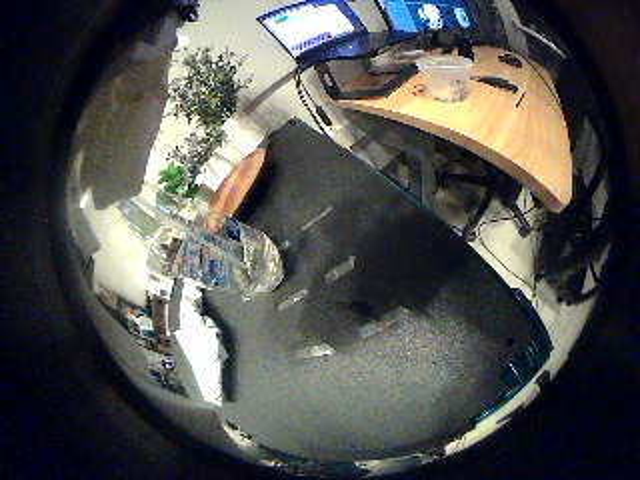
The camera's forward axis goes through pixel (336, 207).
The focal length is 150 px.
What's the camera depth reading for the spot at pixel (325,247)? Reply in plain English. The depth is 169 mm.
I want to know how far the spot at pixel (235,183) is from the camera. Reply in plain English. Roughly 340 mm.
Estimate, in the real 3D scene, the distance from the spot at pixel (325,247) to the spot at pixel (215,115). Reply in plain English. Close to 433 mm.
